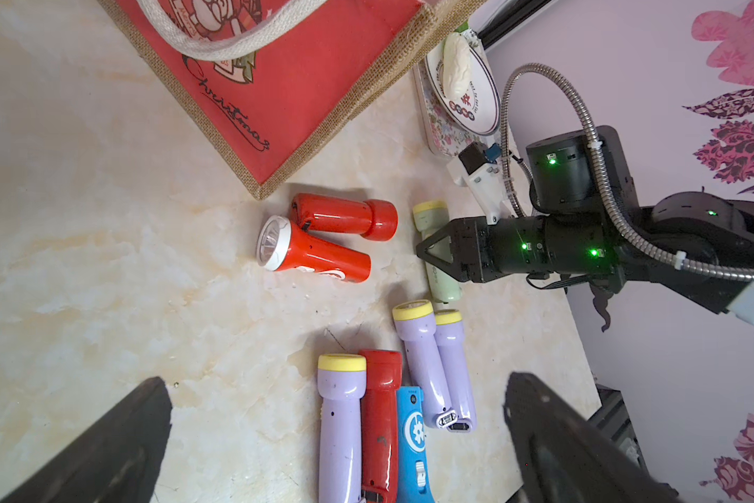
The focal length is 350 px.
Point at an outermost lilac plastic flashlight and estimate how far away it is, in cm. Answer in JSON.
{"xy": [339, 367], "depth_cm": 31.8}
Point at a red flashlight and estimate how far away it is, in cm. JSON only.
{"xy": [322, 213], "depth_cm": 36.4}
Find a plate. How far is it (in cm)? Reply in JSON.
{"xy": [473, 112], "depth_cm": 65.5}
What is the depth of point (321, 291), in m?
0.376
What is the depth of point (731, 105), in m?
0.549
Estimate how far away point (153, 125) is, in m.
0.325
